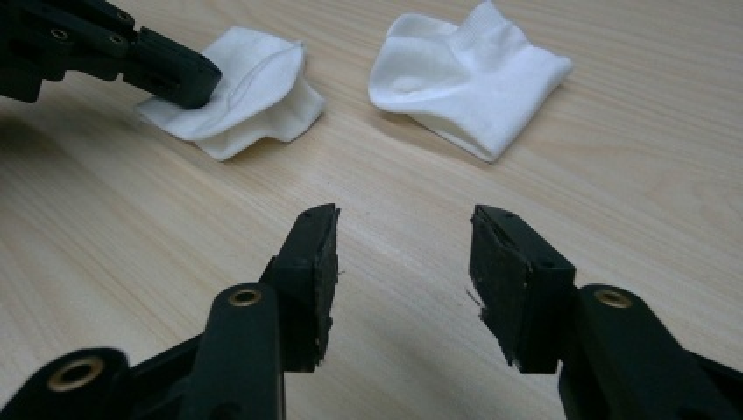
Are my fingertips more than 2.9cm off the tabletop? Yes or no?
yes
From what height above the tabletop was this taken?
14.1cm
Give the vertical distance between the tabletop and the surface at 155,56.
3.9cm
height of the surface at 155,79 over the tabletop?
2.9cm
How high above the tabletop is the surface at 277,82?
2.8cm
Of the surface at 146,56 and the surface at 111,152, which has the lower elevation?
the surface at 111,152
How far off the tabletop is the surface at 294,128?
0.0cm
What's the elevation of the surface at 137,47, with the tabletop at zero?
4.4cm
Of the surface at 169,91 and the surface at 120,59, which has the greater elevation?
the surface at 120,59
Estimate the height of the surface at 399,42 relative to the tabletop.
3.0cm
